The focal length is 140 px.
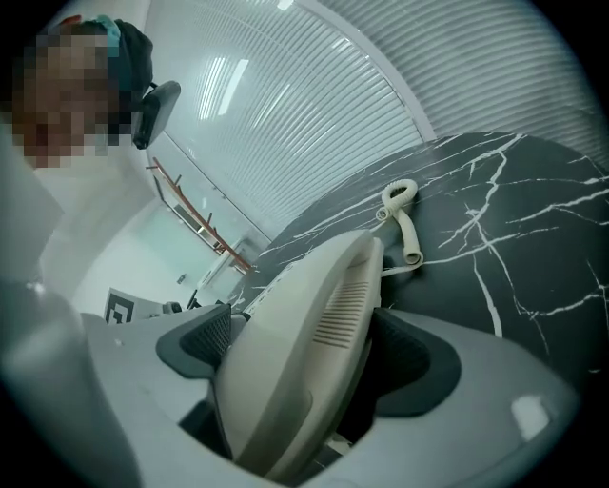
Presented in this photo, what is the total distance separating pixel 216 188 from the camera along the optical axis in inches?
34.35

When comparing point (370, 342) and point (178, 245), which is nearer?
point (370, 342)

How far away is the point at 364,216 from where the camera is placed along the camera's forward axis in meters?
0.25

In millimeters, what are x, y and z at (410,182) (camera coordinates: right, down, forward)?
(168, -92, 188)

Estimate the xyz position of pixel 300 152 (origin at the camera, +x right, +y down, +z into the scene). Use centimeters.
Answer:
(-1.5, -35.5, 52.2)

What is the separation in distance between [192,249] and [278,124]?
9.184ft

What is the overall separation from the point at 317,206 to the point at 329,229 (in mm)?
236

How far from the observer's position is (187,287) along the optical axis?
7.217 ft

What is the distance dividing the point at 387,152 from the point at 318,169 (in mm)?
266

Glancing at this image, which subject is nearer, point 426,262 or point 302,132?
point 426,262

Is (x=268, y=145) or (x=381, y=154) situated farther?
(x=268, y=145)

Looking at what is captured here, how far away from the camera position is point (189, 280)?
7.361 feet

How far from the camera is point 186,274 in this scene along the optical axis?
2211mm

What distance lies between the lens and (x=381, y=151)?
1.277 feet

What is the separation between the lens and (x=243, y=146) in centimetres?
59.0

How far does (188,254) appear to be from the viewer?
2.28 m

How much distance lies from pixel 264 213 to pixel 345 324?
85.9cm
